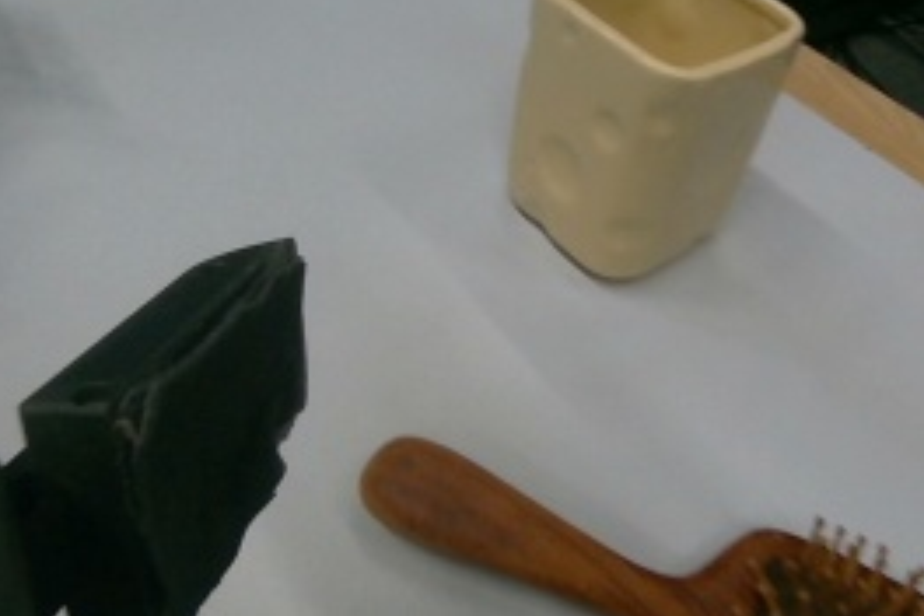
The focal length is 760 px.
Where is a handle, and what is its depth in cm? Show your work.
Location: (439, 498)
Endpoints: (509, 576), (544, 507)
Apparent span = sqrt((544 - 509)**2 + (576 - 507)**2) = 77 px
Actual span ~ 2.2 cm
Depth = focal length * actual span / apparent span = 760 * 2.2 / 77 = 21.7 cm
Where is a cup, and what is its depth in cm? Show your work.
Location: (596, 145)
Endpoints: (523, 61), (748, 158)
Apparent span = sqrt((748 - 523)**2 + (158 - 61)**2) = 245 px
Actual span ~ 9.8 cm
Depth = focal length * actual span / apparent span = 760 * 9.8 / 245 = 30.4 cm
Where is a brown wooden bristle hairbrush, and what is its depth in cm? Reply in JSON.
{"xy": [789, 596], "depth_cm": 22.3}
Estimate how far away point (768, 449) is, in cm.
28.2
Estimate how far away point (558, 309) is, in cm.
31.4
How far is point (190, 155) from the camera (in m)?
0.345
